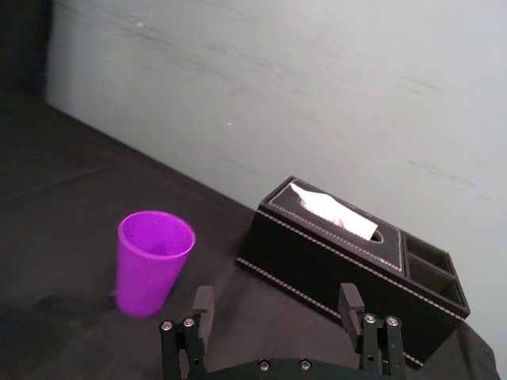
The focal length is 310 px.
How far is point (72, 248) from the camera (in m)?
0.33
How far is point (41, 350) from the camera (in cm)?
23.4
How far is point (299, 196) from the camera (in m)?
0.40
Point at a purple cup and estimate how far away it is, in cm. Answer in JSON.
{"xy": [152, 262], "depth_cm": 24.4}
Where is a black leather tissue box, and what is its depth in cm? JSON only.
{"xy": [356, 245], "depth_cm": 34.3}
